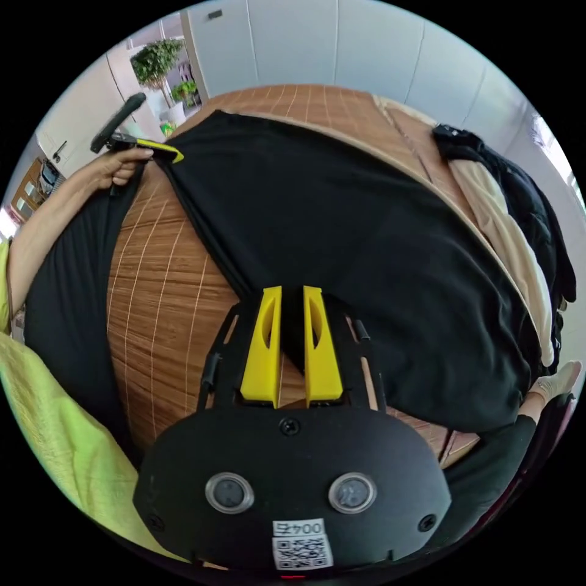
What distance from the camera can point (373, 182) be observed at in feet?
0.691

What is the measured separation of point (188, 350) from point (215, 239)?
144 millimetres

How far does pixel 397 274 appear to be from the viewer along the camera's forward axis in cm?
18.3

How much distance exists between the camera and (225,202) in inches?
8.46

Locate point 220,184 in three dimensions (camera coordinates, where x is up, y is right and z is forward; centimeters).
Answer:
(18.3, -12.1, 22.3)

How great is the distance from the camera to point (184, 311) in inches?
7.42

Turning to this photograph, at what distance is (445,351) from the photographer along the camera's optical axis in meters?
0.158

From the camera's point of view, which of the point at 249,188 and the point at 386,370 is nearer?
the point at 386,370

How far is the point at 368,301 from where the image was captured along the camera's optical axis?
0.585 feet

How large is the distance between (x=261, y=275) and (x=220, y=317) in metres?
0.068

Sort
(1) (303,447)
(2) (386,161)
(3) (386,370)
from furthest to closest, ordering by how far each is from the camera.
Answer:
1. (2) (386,161)
2. (3) (386,370)
3. (1) (303,447)

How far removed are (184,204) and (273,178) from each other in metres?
0.150

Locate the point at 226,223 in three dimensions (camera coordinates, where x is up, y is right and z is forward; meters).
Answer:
(0.101, -0.093, 0.205)

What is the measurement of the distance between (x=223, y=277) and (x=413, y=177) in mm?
330

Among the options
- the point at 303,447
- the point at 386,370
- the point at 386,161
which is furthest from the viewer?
the point at 386,161

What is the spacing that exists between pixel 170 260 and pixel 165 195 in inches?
6.55

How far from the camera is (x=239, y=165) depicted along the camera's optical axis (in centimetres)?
22.8

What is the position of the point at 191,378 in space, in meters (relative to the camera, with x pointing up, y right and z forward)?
(-0.096, -0.126, 0.171)

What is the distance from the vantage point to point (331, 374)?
0.067m

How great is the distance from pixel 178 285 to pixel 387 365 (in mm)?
274

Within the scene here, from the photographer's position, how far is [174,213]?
0.735 feet

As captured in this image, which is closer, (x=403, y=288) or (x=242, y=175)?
(x=403, y=288)
